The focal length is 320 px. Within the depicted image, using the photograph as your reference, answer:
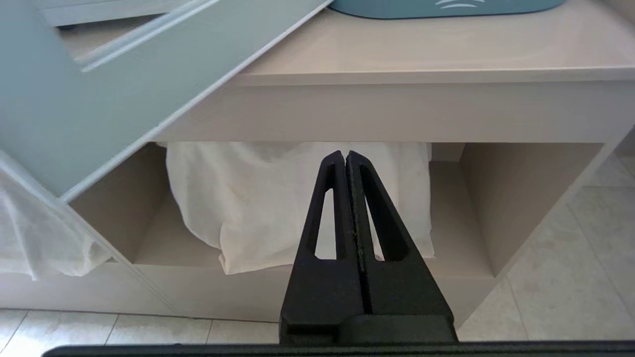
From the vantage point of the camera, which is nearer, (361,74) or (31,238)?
(361,74)

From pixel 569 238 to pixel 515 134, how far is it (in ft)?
3.38

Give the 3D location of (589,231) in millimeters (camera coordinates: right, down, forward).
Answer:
(972, 188, 1147)

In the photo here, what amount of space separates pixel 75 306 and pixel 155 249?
0.52m

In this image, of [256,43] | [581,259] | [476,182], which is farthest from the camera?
[581,259]

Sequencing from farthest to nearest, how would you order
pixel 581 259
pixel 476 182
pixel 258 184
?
pixel 581 259
pixel 476 182
pixel 258 184

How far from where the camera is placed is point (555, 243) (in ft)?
3.71

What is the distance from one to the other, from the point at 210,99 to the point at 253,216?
1.166ft

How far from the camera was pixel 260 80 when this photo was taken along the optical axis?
34.4cm

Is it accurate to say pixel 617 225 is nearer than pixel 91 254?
No

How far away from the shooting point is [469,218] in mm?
774

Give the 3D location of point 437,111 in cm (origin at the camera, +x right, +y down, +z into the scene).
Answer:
(13.6, -7.7, 36.6)

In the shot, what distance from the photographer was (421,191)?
648 mm

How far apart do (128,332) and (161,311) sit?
6.16 inches

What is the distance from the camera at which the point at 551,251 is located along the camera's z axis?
1115 millimetres

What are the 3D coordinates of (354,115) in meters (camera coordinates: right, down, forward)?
(0.043, -0.074, 0.378)

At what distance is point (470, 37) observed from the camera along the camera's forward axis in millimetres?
365

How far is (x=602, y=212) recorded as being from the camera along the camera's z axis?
1186mm

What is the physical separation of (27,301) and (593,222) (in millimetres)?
1935

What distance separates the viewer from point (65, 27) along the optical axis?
1.364ft

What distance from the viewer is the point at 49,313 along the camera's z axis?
110.1cm

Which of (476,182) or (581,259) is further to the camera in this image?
(581,259)

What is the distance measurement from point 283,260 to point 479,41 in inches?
21.68
